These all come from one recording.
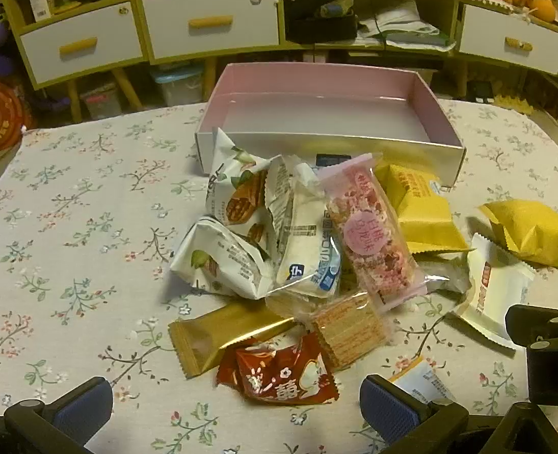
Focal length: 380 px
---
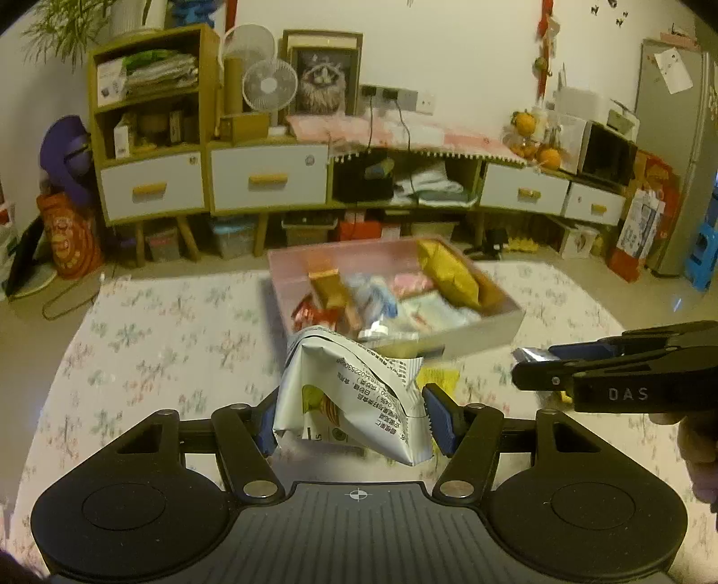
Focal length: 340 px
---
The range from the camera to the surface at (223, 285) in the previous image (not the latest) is ten inches.
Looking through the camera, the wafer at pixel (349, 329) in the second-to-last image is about nine inches away.
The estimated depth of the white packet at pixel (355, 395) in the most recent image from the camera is five inches.
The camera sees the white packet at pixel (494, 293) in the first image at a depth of ten inches.
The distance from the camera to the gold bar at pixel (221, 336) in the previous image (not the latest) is nine inches.
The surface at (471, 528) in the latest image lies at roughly two inches from the camera.
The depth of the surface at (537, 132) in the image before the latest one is nineteen inches.
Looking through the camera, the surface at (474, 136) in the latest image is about forty-three inches away.
